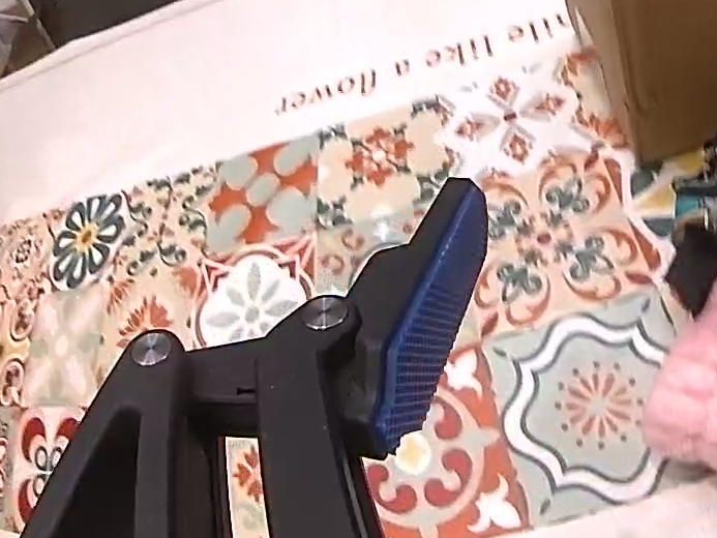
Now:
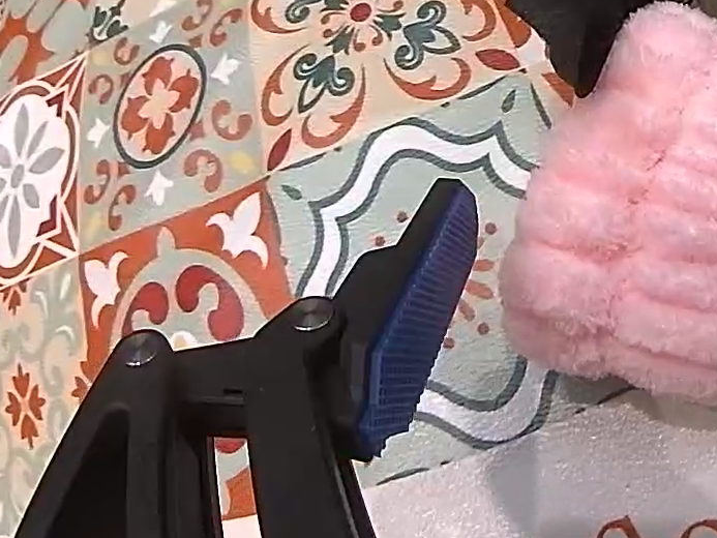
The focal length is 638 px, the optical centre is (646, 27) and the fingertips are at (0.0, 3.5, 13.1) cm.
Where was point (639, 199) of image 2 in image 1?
out of view
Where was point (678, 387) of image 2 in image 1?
out of view
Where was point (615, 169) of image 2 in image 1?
[709, 353]
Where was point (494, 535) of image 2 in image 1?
out of view
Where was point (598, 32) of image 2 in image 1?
[705, 282]
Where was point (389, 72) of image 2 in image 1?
[566, 282]
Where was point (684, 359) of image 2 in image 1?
out of view
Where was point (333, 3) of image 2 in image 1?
[523, 229]
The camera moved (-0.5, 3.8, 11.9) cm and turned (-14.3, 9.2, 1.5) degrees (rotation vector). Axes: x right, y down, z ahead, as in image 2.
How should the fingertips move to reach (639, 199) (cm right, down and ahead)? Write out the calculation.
Match in image 1: out of view, so can't triangulate
Depth ≈ 12.4 cm
Right of the camera = (x - centre x) × depth / focal length = (639 - 646) × 12.4 / 638 = -0.1 cm
Down from the camera = (y - centre y) × depth / focal length = (199 - 27) × 12.4 / 638 = 3.3 cm
Offset = (right, down, depth) - fingertips = (-0.1, 3.3, 12.4) - (0.0, 3.5, 13.1) = (-0.1, -0.2, -0.7) cm
Between the fingers? yes
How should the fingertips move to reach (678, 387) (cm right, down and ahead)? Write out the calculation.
Match in image 1: out of view, so can't triangulate
Depth ≈ 11.4 cm
Right of the camera ≈ 0.6 cm
Down from the camera ≈ 7.3 cm
Offset = (right, down, depth) - fingertips = (0.6, 7.3, 11.4) - (0.0, 3.5, 13.1) = (0.6, 3.8, -1.7) cm
Between the fingers? no
